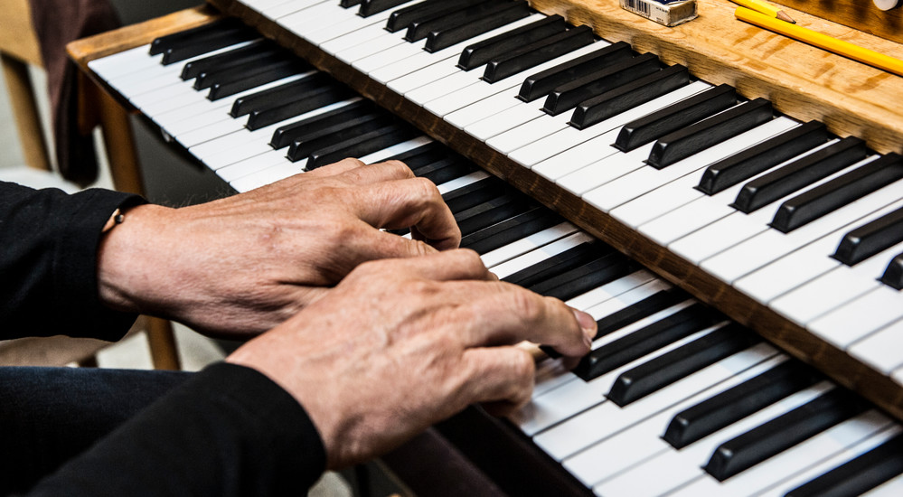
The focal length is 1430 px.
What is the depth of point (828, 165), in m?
0.706
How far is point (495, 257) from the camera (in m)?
0.755
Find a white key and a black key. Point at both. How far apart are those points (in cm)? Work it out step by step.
White key: at (645, 407), depth ~ 65.2 cm
Black key: at (783, 433), depth ~ 62.7 cm
Gap in the image plane ~ 5.8 cm
Depth gap = 65.2 - 62.7 = 2.5 cm
Straight-line distance = sqrt(gap in the image plane**2 + depth gap**2) = sqrt(5.8**2 + 2.5**2) = 6.3 cm
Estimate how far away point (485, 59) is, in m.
0.861
